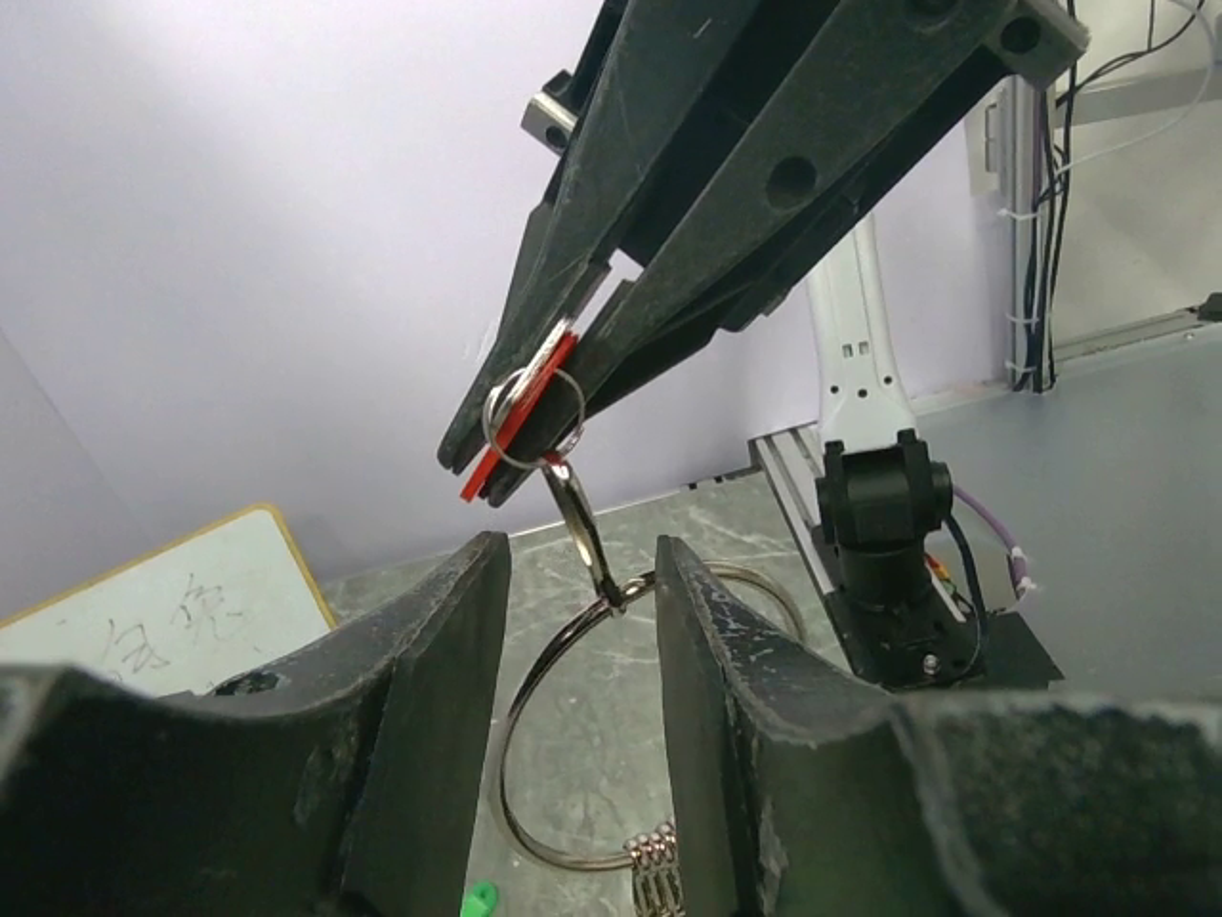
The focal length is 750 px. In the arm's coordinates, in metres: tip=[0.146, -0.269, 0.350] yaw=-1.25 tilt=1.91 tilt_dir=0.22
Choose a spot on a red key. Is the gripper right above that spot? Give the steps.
Red key: pixel (503, 432)
Where the gripper would land: (615, 557)
Gap right in the image ≈ -0.010 m
Gap up in the image ≈ -0.004 m
Image right, in the arm's axes = (cos(yaw), sin(yaw)) = (cos(-1.25), sin(-1.25)) = (0.315, -0.949)
Image up, in the arm's axes = (-sin(yaw), cos(yaw)) = (0.949, 0.315)
Move = gap right × image right + gap up × image up = -0.010 × (0.315, -0.949) + (-0.004) × (0.949, 0.315) = (-0.007, 0.008) m
New position = tip + move = (0.146, -0.269) + (-0.007, 0.008) = (0.139, -0.261) m
Length of the move = √((-0.007)² + 0.008²) = 0.011 m
Lined up (within 0.02 m)? 0.011 < 0.02, so yes
